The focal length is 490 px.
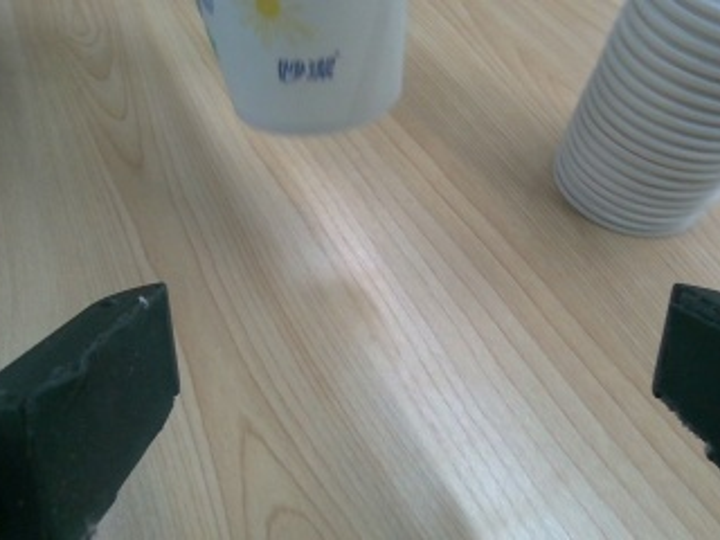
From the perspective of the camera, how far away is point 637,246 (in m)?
0.216

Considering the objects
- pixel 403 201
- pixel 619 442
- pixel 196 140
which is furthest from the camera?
pixel 196 140

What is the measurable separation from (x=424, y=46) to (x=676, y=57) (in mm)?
171

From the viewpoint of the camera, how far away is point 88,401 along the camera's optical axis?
0.212 feet

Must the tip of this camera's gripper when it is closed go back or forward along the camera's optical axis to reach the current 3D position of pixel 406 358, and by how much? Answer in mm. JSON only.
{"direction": "forward", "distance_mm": 72}

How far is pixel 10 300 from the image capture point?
0.196 m

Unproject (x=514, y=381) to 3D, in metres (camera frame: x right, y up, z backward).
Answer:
(0.057, -0.041, -0.180)

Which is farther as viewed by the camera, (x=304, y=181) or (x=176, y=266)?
(x=304, y=181)

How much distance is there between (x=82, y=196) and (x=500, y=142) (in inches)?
8.10

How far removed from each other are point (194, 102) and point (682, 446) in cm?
27.3

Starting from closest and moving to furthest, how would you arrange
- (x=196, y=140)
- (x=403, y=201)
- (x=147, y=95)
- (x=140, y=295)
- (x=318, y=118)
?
(x=140, y=295)
(x=318, y=118)
(x=403, y=201)
(x=196, y=140)
(x=147, y=95)

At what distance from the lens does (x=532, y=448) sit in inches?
6.55

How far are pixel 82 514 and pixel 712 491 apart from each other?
0.609ft

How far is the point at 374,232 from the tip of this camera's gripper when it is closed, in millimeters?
108

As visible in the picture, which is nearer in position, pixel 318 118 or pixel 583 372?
pixel 318 118

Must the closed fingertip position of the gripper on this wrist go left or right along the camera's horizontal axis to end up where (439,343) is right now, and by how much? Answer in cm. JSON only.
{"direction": "right", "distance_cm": 2.0}

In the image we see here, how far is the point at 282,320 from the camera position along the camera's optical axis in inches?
7.58

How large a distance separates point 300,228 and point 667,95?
0.492ft

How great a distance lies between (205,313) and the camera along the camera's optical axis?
7.61 inches

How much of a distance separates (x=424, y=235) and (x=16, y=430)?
7.06 inches

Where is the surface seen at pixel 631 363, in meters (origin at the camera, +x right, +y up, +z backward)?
(0.104, -0.036, -0.185)

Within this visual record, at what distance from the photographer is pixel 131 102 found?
0.267 m

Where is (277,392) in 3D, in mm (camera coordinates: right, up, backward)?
(-29, -44, -176)

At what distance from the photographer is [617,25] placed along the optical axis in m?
0.184

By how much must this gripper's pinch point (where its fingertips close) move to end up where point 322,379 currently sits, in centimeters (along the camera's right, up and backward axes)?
(-2.5, -3.3, -6.7)

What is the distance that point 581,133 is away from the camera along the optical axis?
0.697 ft

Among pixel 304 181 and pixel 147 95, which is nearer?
pixel 304 181
